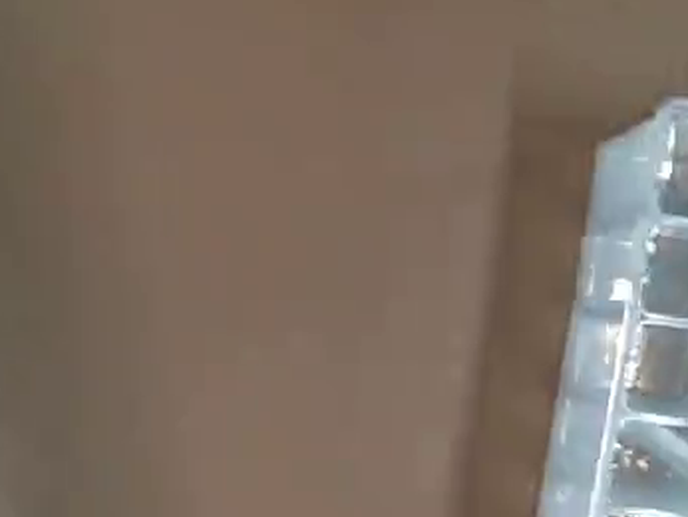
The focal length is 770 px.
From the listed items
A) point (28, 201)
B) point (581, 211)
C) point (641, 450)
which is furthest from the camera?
point (581, 211)

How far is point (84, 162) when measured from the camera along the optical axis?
519 millimetres

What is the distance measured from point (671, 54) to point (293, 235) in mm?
281

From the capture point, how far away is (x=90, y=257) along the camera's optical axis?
0.519 meters

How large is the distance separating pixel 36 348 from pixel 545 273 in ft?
1.169

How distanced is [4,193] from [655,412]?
0.440m

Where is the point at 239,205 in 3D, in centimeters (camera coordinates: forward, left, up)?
(52.9, 7.2, 3.5)

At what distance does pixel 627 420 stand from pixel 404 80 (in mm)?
260

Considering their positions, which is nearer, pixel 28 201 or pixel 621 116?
pixel 28 201

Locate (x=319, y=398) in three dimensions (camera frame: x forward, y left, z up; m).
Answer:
(0.532, 0.018, -0.098)

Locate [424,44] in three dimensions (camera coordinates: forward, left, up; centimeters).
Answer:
(54.1, -5.2, 14.2)

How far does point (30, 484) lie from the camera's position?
51.3 centimetres

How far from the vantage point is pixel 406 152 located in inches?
21.25

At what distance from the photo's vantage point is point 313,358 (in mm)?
532

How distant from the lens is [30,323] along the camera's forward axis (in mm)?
514

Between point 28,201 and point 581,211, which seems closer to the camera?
point 28,201

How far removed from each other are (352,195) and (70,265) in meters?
0.200

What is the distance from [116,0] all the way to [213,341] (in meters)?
0.239

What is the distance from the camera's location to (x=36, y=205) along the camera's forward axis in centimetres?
51.6

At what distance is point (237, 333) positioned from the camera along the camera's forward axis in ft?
1.731

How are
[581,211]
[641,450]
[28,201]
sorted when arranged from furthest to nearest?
[581,211], [28,201], [641,450]

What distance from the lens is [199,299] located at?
52.5cm
